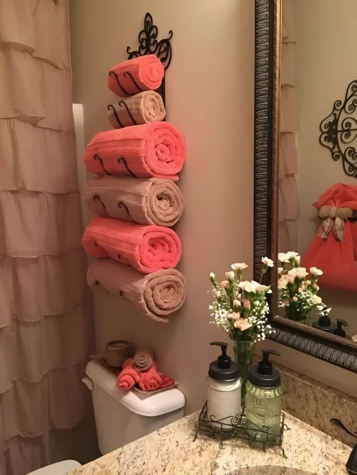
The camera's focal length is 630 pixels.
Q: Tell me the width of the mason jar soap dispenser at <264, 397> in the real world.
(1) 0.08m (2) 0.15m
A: 1
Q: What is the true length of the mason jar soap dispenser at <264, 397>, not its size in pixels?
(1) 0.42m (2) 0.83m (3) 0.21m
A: 3
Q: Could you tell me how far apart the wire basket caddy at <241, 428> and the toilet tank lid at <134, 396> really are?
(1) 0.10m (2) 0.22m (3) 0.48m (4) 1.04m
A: 3
